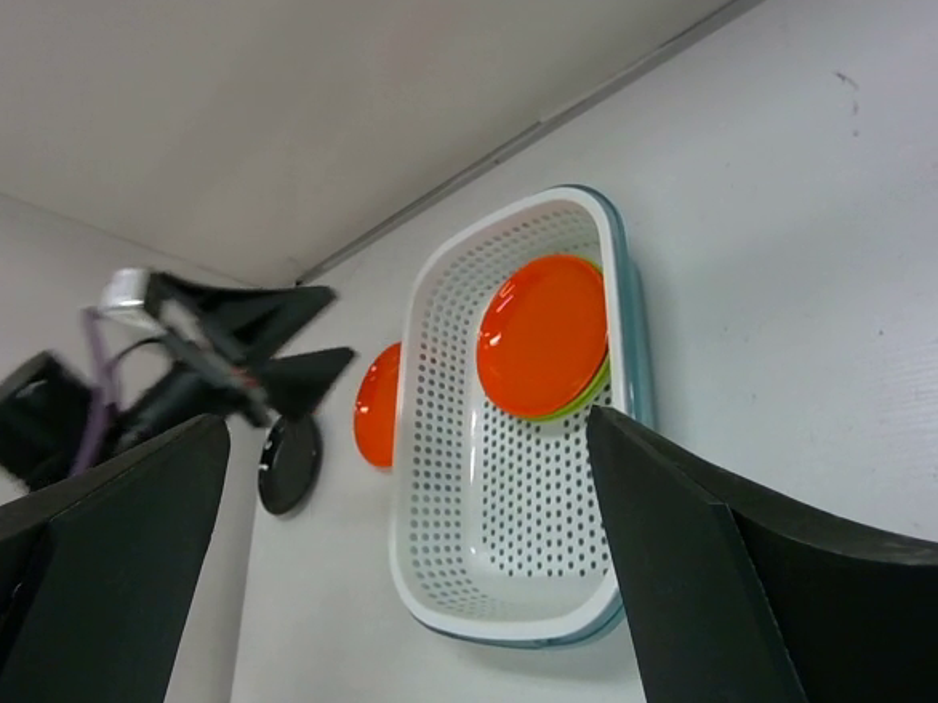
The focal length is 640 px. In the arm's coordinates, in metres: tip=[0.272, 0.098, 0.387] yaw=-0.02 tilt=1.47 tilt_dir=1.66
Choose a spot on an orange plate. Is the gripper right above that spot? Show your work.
Orange plate: at (541, 346)
Spot straight below the gripper: (888, 593)
Gap right in the picture ≈ -0.178 m
Gap up in the picture ≈ 0.220 m
Picture right, in the arm's axes = (cos(yaw), sin(yaw)) = (cos(-0.02), sin(-0.02)) = (1.000, -0.020)
Picture up, in the arm's axes = (-sin(yaw), cos(yaw)) = (0.020, 1.000)
Move = gap right × picture right + gap up × picture up = -0.178 × (1.000, -0.020) + 0.220 × (0.020, 1.000) = (-0.174, 0.224) m
Goal = tip + move = (0.272, 0.098) + (-0.174, 0.224) = (0.098, 0.322) m
Length of the move = √((-0.174)² + 0.224²) = 0.284 m
Lined up (within 0.02 m)? 0.284 ≥ 0.02, so no
